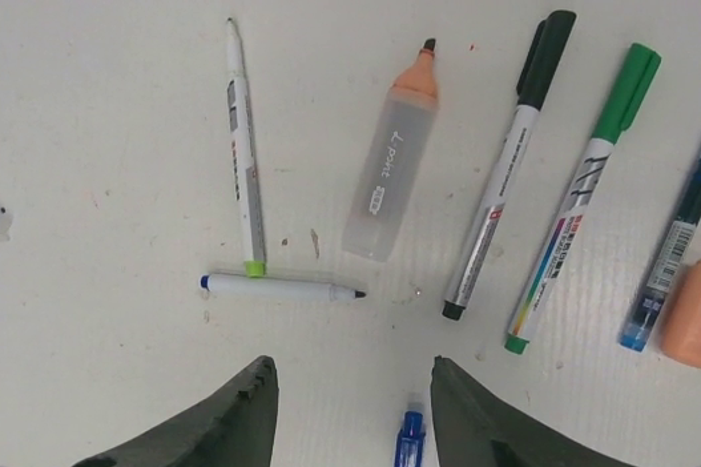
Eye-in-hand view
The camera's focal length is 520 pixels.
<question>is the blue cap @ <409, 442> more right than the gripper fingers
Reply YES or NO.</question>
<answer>YES</answer>
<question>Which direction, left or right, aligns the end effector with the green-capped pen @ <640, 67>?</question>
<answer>right</answer>
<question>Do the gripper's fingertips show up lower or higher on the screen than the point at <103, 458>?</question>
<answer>higher</answer>
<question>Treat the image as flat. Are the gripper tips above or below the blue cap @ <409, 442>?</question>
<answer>above</answer>
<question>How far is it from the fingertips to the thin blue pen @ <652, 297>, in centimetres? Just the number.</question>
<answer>14.7</answer>
